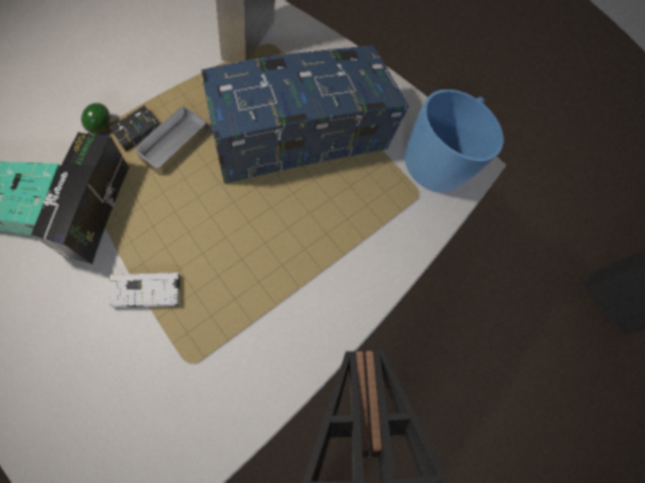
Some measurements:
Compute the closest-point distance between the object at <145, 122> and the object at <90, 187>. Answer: 19 mm.
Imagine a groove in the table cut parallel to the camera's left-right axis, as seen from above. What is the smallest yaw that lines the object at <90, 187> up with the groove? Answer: 80°.
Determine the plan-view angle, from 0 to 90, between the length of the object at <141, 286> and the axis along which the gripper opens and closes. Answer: 6°.
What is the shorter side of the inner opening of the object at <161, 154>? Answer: 40 mm.
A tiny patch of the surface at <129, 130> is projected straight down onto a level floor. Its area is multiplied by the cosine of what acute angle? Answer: 1°.
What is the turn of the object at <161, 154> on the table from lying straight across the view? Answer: 54°.
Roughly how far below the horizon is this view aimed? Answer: 68°.
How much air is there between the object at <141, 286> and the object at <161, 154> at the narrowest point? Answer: 117 mm.
